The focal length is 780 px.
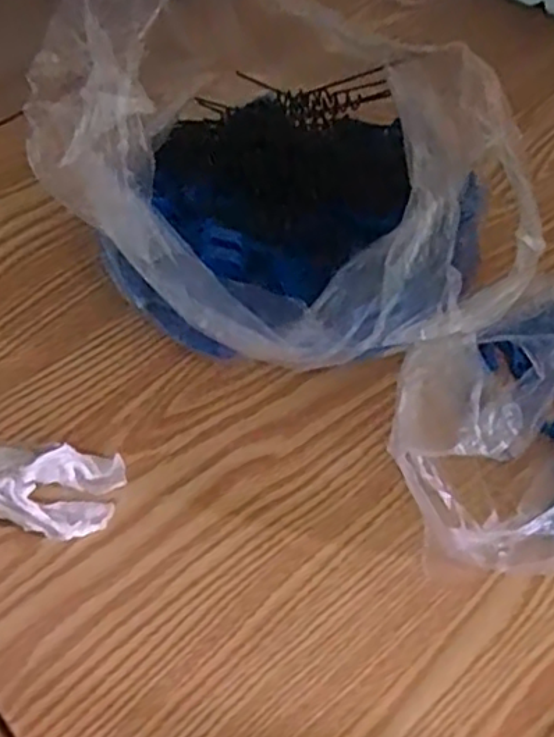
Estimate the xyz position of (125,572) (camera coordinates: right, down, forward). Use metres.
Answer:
(-0.081, 0.108, 0.418)

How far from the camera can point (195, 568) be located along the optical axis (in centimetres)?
42.0

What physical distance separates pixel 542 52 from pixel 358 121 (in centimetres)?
22.2

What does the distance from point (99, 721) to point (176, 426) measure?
0.160m

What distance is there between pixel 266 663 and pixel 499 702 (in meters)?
0.116

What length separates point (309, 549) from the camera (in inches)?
16.82

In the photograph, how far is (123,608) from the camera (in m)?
0.409

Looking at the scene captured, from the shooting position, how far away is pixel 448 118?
0.415 meters

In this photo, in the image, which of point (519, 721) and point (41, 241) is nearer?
point (519, 721)

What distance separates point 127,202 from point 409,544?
0.238 m

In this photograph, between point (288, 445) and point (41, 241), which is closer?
point (288, 445)

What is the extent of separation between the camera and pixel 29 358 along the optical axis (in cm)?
47.9

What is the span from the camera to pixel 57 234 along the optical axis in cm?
52.6

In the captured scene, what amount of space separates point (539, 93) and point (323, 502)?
1.268ft

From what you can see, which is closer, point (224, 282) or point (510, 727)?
point (510, 727)

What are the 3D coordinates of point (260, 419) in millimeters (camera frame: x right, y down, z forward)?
(-10, 30, 465)

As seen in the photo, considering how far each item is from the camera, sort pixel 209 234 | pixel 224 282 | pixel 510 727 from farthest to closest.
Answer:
1. pixel 209 234
2. pixel 224 282
3. pixel 510 727

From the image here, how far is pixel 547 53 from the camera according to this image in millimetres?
639

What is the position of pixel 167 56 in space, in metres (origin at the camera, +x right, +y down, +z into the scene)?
(-0.065, -0.185, 0.455)

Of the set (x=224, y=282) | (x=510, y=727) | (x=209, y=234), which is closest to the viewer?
(x=510, y=727)

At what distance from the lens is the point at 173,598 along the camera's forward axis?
41.2 cm

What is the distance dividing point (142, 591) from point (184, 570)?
0.079 feet

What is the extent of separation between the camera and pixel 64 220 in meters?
0.532
